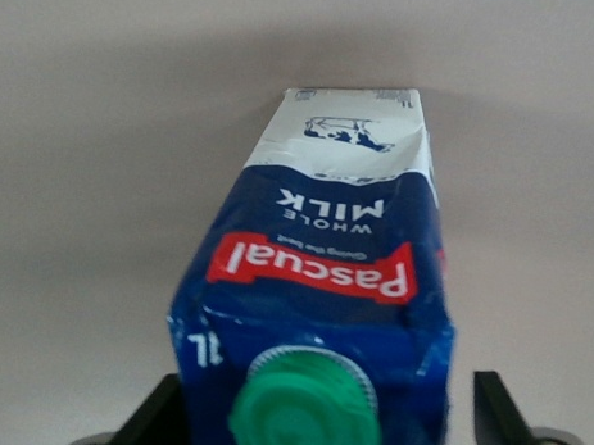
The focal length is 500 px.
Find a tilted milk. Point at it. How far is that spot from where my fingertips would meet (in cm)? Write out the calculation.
Where the fingertips would meet: pixel (331, 381), depth ≈ 16.4 cm
Tilted milk: pixel (322, 326), depth ≈ 11.7 cm
Ahead = object depth − fingertip depth = 11.7 − 16.4 = -4.7 cm
Right of the fingertips ≈ 0.1 cm
Down from the fingertips ≈ -3.0 cm
Distance = √(ahead² + right² + down²) = √((-4.7)² + 0.1² + (-3.0)²) = 5.6 cm
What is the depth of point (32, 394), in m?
0.387
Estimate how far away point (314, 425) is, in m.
0.109
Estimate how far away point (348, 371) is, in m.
0.113
